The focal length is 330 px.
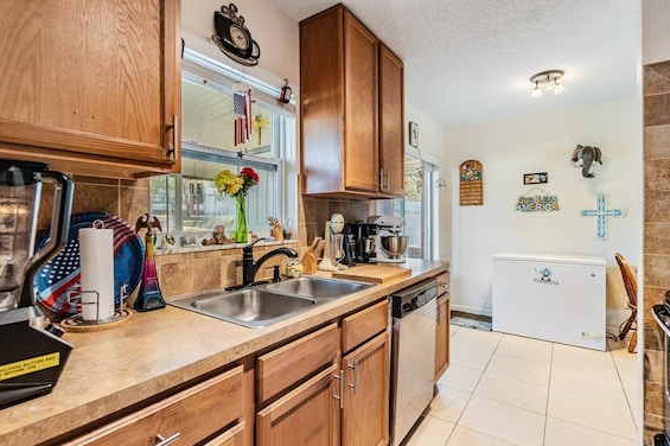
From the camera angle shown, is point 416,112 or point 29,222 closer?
point 29,222

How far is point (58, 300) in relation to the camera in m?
0.99

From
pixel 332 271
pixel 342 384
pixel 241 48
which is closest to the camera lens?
pixel 342 384

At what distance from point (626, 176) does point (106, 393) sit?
14.9 ft

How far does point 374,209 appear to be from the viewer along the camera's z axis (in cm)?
296

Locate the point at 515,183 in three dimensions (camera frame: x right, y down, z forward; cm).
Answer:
(213, -47, 399)

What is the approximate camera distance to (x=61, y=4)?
2.59 feet

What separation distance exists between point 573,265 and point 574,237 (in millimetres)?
565

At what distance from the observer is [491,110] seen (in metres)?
3.77

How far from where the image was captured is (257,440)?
0.94 meters

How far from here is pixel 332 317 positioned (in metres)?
1.23

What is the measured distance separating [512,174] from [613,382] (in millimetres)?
2276

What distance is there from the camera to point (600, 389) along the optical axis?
2468 millimetres

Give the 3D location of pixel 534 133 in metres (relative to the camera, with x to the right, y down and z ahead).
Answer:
(2.28, -1.03, 3.89)

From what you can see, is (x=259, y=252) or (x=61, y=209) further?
(x=259, y=252)

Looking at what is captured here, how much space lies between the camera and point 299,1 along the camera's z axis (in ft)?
6.12

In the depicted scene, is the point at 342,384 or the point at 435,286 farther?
the point at 435,286

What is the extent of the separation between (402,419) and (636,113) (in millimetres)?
3828

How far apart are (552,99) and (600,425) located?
2914mm

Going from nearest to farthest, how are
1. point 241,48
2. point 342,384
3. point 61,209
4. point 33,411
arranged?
point 33,411 → point 61,209 → point 342,384 → point 241,48

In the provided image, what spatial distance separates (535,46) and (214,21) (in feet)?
7.26

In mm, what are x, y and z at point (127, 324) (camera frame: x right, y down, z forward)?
(-653, 318, 984)

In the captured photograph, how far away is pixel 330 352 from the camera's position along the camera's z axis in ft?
4.07
